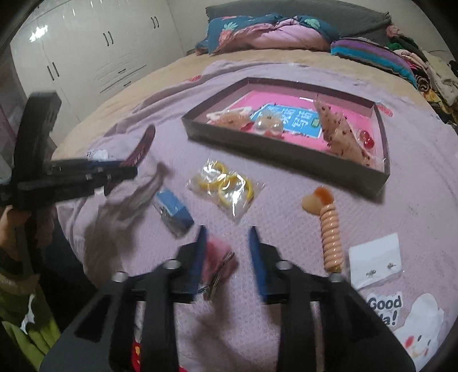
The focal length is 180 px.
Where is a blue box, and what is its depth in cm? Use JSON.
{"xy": [172, 209], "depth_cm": 16.7}
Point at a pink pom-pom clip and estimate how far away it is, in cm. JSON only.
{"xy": [217, 263], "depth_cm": 13.3}
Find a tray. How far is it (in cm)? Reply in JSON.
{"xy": [274, 146], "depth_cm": 19.6}
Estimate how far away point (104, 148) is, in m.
0.344
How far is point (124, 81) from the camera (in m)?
1.673
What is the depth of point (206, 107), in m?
0.308
